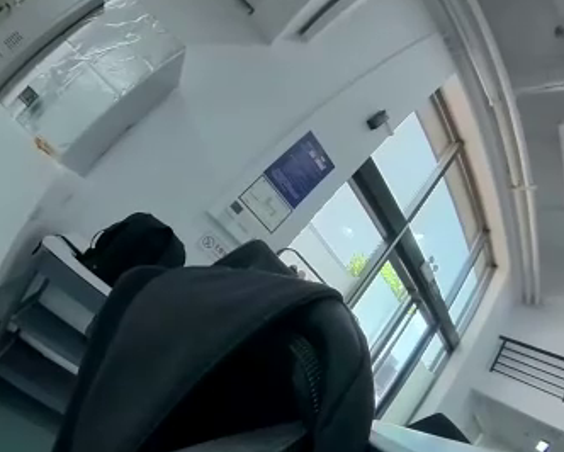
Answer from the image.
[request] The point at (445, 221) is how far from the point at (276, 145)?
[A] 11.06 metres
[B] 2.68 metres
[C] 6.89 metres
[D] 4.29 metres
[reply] B
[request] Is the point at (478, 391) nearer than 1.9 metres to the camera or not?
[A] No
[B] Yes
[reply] A
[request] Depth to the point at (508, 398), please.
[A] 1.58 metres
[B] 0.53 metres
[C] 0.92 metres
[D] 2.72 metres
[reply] D
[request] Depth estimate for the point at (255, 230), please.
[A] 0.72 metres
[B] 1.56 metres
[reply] B
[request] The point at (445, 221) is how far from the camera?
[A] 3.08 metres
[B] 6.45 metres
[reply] A
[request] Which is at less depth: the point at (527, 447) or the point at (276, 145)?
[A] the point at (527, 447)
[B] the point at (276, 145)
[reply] B
